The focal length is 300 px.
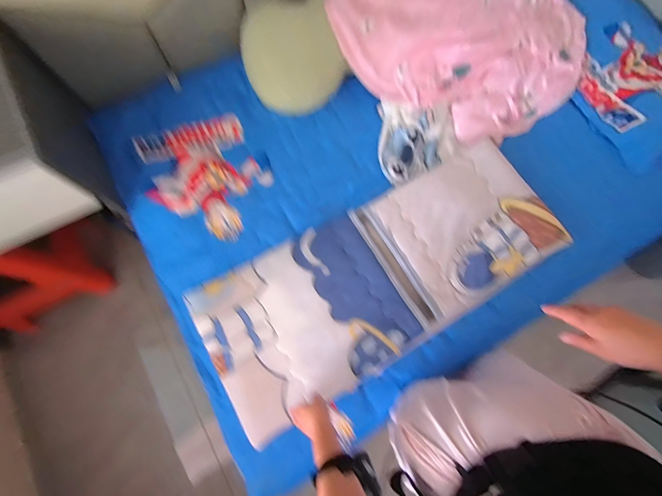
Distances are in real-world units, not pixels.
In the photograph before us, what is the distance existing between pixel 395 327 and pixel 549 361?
15.57 inches

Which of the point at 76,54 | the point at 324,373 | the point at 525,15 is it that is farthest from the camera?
the point at 525,15

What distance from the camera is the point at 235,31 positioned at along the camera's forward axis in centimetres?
86.1

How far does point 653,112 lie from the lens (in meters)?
0.834

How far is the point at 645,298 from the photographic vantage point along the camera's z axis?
1.166 meters

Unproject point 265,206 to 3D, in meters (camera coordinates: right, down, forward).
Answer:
(-0.182, -0.115, 0.836)

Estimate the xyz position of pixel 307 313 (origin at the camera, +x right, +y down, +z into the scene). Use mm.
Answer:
(-55, 156, 712)

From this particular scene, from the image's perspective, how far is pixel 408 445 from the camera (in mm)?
425

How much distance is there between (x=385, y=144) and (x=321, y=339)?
57.6cm

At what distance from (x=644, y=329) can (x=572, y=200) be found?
0.837m

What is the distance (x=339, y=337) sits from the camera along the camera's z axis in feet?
2.294

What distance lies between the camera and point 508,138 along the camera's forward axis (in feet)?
3.102

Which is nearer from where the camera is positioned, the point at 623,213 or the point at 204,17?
the point at 204,17

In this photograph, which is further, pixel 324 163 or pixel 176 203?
pixel 324 163

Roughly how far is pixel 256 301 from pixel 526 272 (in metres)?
0.672

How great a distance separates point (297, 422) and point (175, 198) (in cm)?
62.5

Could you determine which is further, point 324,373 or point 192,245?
point 192,245

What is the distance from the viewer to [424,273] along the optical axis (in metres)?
0.751

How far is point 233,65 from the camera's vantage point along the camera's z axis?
0.901 metres

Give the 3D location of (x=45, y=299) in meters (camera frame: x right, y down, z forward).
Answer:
(-0.965, 0.173, 1.014)

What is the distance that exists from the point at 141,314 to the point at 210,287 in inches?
21.64

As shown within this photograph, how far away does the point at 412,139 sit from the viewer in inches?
34.42

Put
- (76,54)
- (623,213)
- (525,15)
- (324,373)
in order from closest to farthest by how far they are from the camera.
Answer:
1. (324,373)
2. (76,54)
3. (525,15)
4. (623,213)
